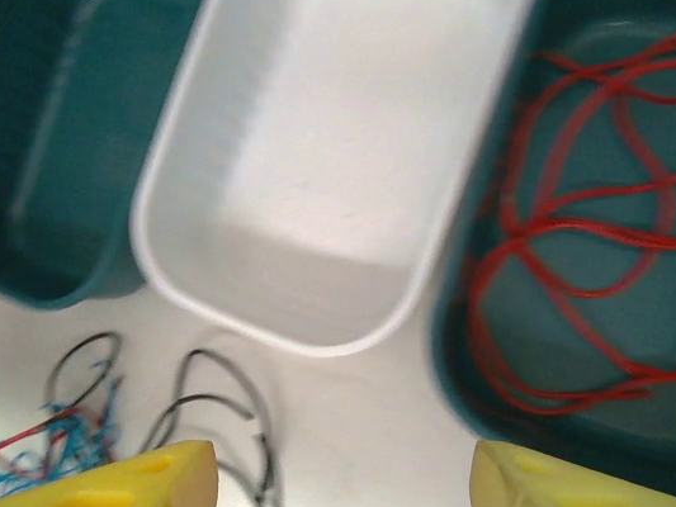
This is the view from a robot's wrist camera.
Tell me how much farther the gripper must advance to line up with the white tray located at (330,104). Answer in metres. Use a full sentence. Looking down the gripper's axis, the fingertips are behind the white tray located at (330,104) by 0.261 m.
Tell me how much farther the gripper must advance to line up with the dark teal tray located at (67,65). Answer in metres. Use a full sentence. Looking down the gripper's axis, the fingertips are behind the dark teal tray located at (67,65) by 0.335 m.
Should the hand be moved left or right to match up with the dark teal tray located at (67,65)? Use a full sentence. To line up with the dark teal tray located at (67,65), the gripper must shift left.
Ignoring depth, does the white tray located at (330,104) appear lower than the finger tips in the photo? No.
